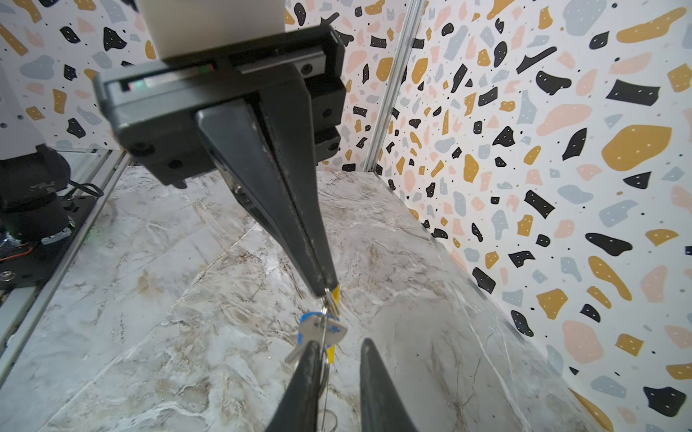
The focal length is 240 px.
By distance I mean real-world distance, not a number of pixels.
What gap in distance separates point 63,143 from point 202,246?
497 mm

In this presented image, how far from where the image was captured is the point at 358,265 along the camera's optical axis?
0.50m

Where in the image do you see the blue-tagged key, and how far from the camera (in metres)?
(318, 328), 0.111 metres

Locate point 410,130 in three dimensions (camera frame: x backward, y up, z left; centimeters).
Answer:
(-75.3, 24.2, -21.7)

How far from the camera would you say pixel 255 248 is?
47.9 cm

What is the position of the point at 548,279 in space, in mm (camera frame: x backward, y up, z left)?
(-445, -114, -382)

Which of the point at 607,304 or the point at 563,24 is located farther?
the point at 563,24

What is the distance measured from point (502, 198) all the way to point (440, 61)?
37.6 cm

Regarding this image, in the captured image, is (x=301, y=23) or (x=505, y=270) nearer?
(x=505, y=270)

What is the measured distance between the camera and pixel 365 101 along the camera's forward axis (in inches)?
31.73

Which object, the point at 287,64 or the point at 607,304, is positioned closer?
the point at 287,64

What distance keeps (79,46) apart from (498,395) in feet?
3.28

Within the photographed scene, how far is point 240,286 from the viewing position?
40.6 cm

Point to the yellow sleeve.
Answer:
(335, 292)

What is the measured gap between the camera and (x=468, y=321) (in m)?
0.46

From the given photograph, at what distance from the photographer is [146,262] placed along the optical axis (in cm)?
40.1

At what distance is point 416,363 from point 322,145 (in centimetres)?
36.1

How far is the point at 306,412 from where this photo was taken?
2.43 inches

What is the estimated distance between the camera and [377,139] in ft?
2.88
